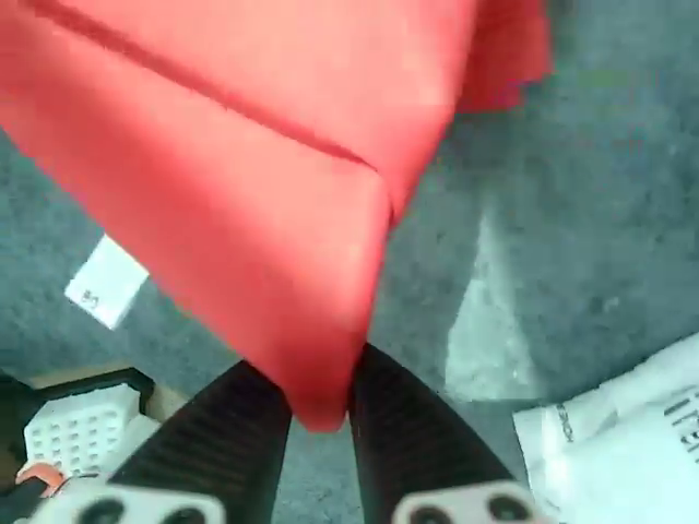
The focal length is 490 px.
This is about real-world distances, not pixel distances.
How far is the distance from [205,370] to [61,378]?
0.08m

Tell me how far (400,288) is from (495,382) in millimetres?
71

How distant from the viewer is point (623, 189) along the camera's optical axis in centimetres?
19.4

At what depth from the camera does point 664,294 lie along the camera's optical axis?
0.706ft

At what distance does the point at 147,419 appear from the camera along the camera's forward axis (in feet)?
0.84

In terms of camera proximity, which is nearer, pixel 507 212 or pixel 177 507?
pixel 177 507

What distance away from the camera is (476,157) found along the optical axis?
190mm

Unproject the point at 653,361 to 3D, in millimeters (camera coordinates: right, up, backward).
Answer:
(135, -46, -228)

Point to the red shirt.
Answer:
(252, 186)

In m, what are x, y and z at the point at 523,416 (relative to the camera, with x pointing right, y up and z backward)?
(0.081, -0.076, -0.244)

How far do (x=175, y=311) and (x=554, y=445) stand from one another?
0.19 metres

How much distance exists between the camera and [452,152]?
0.19m

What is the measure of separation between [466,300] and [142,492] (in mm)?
168

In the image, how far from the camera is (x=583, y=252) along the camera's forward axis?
0.21m

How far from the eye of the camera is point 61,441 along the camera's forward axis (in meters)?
0.24

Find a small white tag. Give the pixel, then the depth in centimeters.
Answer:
(105, 282), 22.3 centimeters

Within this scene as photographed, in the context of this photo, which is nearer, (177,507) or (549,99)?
(177,507)

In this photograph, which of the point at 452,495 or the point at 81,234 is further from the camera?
the point at 81,234

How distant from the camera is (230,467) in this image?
0.09m
